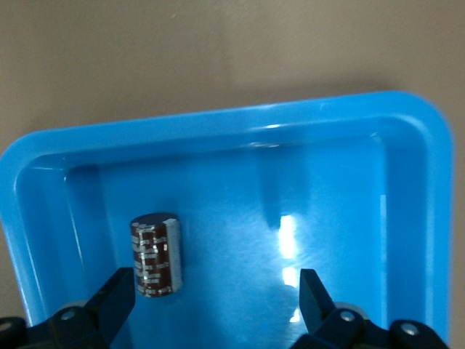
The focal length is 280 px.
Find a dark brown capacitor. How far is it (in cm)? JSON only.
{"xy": [155, 232], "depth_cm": 16.6}
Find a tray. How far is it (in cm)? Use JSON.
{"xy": [331, 185], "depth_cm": 18.9}
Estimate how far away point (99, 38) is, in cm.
17.7
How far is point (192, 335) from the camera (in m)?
0.211
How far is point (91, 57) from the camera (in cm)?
17.9
